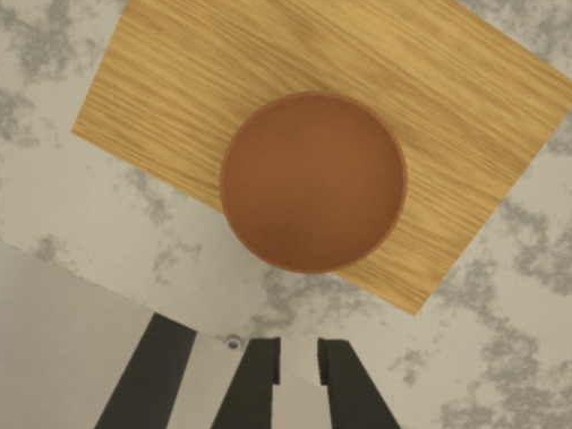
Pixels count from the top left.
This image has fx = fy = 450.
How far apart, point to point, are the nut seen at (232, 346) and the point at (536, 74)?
~33.3 cm
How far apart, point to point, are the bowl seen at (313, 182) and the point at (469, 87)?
~13.8 cm
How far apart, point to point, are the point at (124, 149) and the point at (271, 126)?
~11.9 cm
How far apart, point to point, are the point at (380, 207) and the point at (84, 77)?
~24.5 cm
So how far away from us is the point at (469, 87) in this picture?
~34.2 cm
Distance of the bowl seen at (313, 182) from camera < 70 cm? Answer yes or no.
yes
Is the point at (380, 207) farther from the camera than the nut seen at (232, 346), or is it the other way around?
the nut seen at (232, 346)
